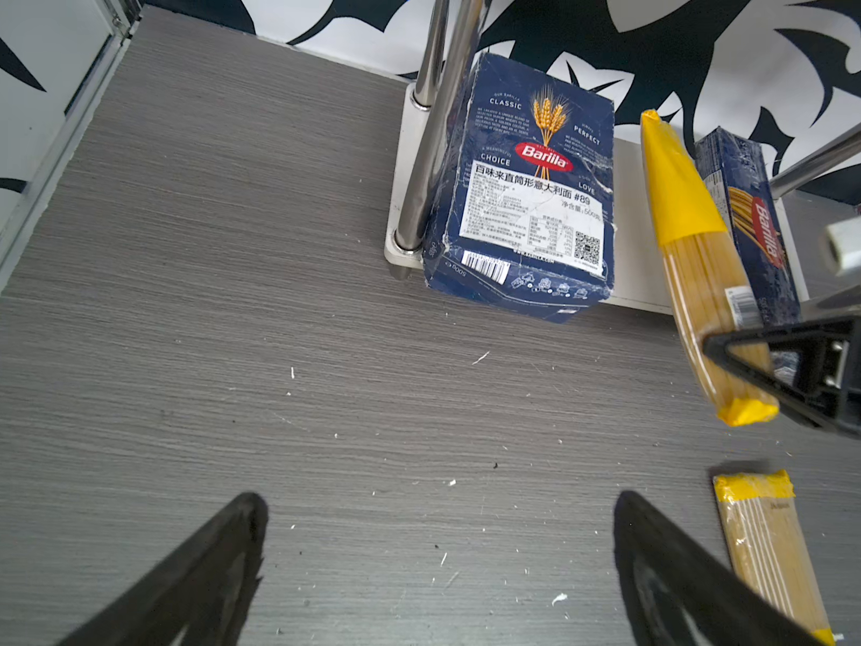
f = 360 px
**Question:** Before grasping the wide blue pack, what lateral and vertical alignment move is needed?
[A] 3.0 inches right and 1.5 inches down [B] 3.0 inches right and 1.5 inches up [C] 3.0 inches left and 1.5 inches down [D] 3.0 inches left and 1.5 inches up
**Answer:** B

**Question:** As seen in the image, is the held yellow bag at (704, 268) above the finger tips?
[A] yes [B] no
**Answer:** A

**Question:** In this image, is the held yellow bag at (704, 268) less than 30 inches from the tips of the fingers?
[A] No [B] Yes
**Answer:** B

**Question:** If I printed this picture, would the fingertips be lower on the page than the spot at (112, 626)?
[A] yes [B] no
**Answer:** B

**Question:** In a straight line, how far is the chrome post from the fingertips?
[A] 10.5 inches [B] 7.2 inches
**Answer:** B

